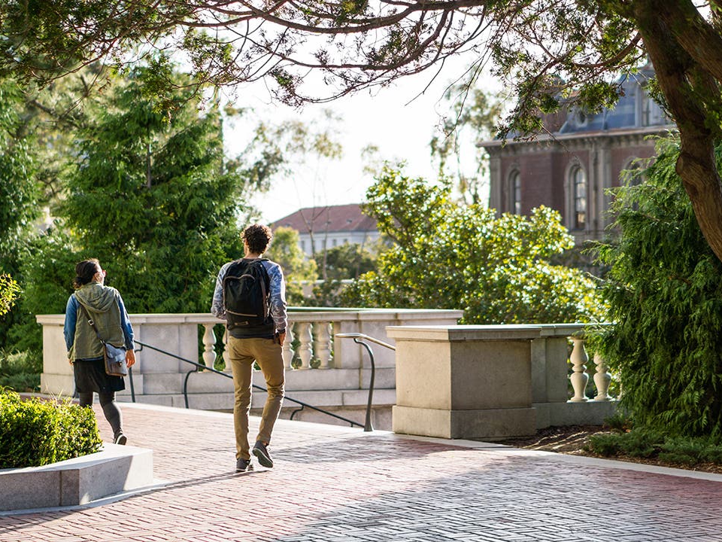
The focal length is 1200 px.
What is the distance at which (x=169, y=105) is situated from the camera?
10.9 meters

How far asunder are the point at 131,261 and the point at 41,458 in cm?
1584

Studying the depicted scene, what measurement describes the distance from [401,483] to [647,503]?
71.9 inches

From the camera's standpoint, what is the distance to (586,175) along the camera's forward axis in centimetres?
6184

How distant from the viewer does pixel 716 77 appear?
8131mm

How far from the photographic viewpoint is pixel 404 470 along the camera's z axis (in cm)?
966

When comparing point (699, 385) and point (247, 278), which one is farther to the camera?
point (699, 385)

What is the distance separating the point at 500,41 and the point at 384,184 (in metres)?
16.4

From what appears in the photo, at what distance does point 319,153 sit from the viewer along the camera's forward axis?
183 ft

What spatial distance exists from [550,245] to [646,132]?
33.5 metres

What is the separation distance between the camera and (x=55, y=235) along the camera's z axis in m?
25.5

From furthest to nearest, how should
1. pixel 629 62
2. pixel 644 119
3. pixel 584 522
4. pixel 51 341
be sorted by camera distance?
pixel 644 119 → pixel 51 341 → pixel 629 62 → pixel 584 522

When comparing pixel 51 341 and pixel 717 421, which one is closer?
pixel 717 421

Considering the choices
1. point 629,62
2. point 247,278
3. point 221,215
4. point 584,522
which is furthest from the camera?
point 221,215

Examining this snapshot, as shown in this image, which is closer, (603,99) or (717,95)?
(717,95)

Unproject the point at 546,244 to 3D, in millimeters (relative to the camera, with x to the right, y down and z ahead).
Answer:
(3995, -575, 25963)

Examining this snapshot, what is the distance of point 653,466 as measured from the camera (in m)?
10.3

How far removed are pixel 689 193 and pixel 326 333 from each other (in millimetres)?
8822

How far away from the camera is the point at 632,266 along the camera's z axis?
12007 millimetres

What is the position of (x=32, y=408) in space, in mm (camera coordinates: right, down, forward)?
(-2249, 940, 8244)

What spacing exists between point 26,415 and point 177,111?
166 inches

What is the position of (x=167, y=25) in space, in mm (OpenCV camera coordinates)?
(-1642, -2075, 10207)

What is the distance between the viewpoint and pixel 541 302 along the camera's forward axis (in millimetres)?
24009
